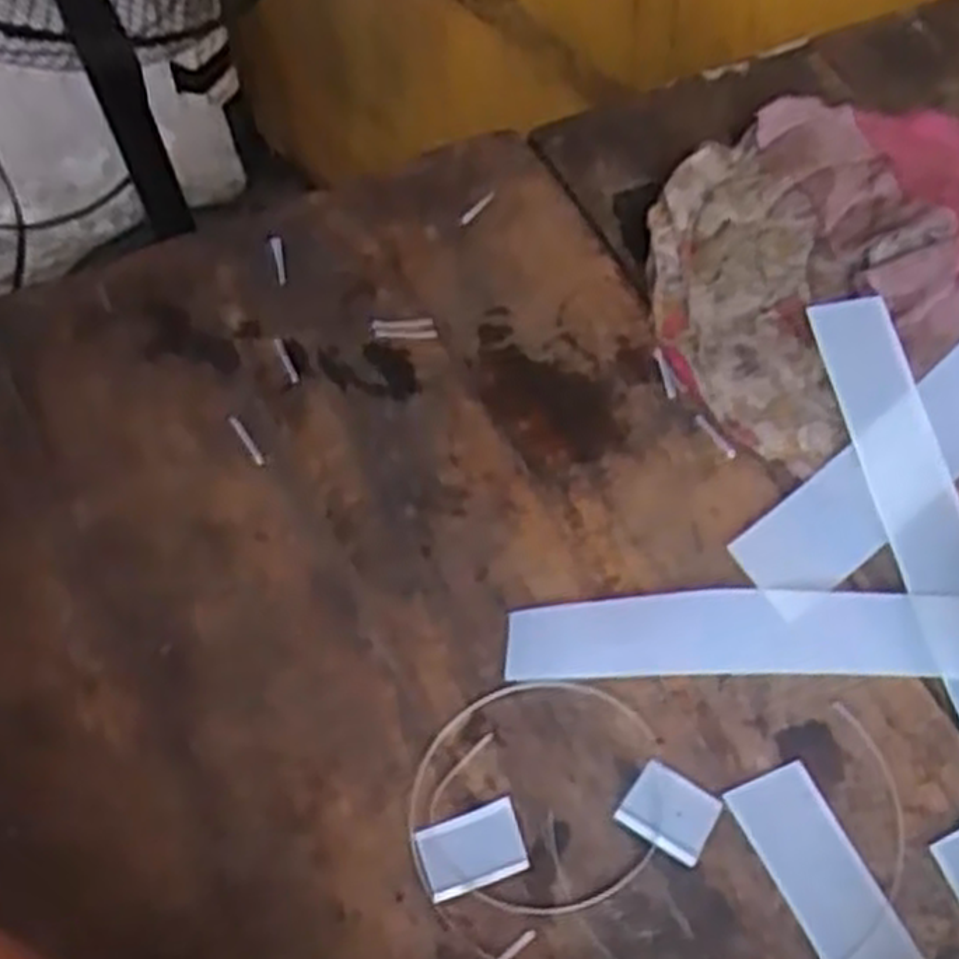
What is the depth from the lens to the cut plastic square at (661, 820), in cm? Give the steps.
Edges: (629, 788), (708, 839)
Real size across the line of sight ≈ 2.7 cm
Apparent size = √((708 - 629)² + (839 - 788)²) = 94 px
Focal length ≈ 1120 px
Distance = focal length · real size / apparent size = 1120 · 2.7 / 94 = 32.2 cm
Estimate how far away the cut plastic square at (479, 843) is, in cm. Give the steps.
Edges: (421, 871), (521, 832)
Real size across the line of sight ≈ 3.0 cm
Apparent size = √((521 - 421)² + (871 - 832)²) = 107 px
Distance = focal length · real size / apparent size = 1120 · 3.0 / 107 = 31.4 cm
